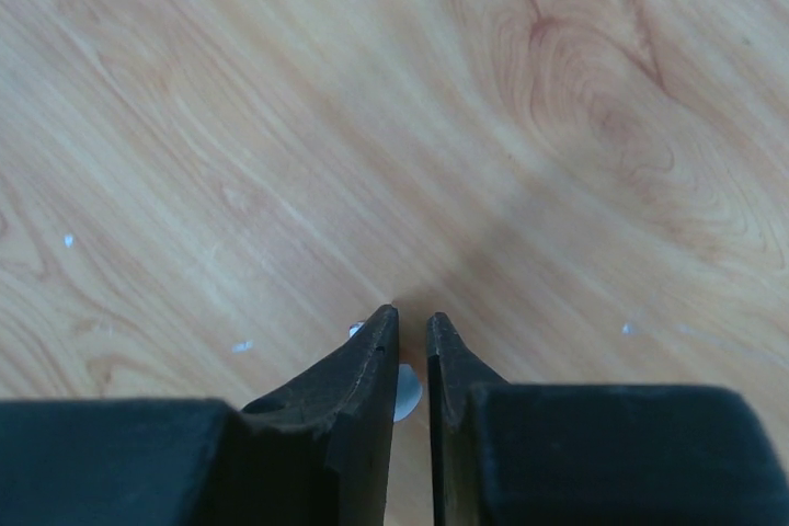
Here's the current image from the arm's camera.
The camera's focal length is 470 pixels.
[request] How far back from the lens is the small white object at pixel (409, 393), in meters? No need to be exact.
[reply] 0.15 m
